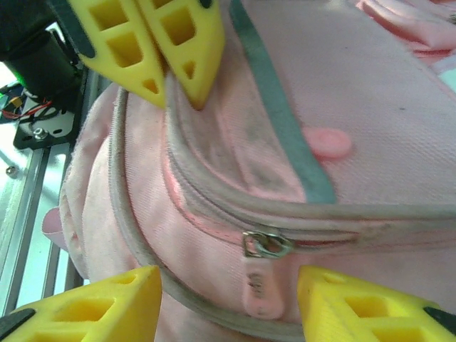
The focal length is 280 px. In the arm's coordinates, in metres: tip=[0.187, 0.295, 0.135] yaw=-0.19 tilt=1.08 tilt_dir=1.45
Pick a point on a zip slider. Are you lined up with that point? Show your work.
Zip slider: pixel (261, 295)
Where the gripper would land if lowered vertically: (233, 288)
Gap right in the image ≈ 0.011 m
Gap up in the image ≈ -0.003 m
Image right, in the arm's axes = (cos(yaw), sin(yaw)) = (cos(-0.19), sin(-0.19)) = (0.982, -0.189)
Image up, in the arm's axes = (-sin(yaw), cos(yaw)) = (0.189, 0.982)
Move = gap right × image right + gap up × image up = 0.011 × (0.982, -0.189) + (-0.003) × (0.189, 0.982) = (0.010, -0.005) m
New position = tip + move = (0.187, 0.295) + (0.010, -0.005) = (0.197, 0.290) m
Distance to move = √(0.010² + (-0.005)²) = 0.011 m
Lined up (within 0.02 m)? 0.011 < 0.02, so yes
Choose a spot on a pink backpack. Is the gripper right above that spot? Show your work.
Pink backpack: pixel (315, 159)
Where the gripper would land if lowered vertically: (233, 288)
Gap right in the image ≈ 0.033 m
Gap up in the image ≈ 0.036 m
Image right, in the arm's axes = (cos(yaw), sin(yaw)) = (cos(-0.19), sin(-0.19)) = (0.982, -0.189)
Image up, in the arm's axes = (-sin(yaw), cos(yaw)) = (0.189, 0.982)
Move = gap right × image right + gap up × image up = 0.033 × (0.982, -0.189) + 0.036 × (0.189, 0.982) = (0.039, 0.029) m
New position = tip + move = (0.187, 0.295) + (0.039, 0.029) = (0.226, 0.324) m
Distance to move = √(0.039² + 0.029²) = 0.049 m
Lined up (within 0.02 m)? 0.049 ≥ 0.02, so no
